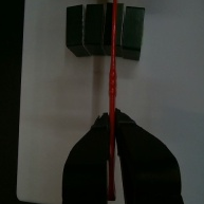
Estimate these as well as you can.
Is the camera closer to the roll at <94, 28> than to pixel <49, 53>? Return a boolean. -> True
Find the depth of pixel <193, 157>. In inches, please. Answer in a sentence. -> Looking through the camera, pixel <193, 157> is about 6.9 inches away.
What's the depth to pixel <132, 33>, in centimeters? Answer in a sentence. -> Pixel <132, 33> has a depth from the camera of 15.9 centimeters.
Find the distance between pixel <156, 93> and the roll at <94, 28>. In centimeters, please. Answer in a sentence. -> A straight line from pixel <156, 93> to the roll at <94, 28> would be 8.6 centimeters long.
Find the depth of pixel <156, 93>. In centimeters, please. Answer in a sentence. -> The distance between the lens and pixel <156, 93> is 18.6 centimeters.
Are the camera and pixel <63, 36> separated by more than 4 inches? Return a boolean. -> True
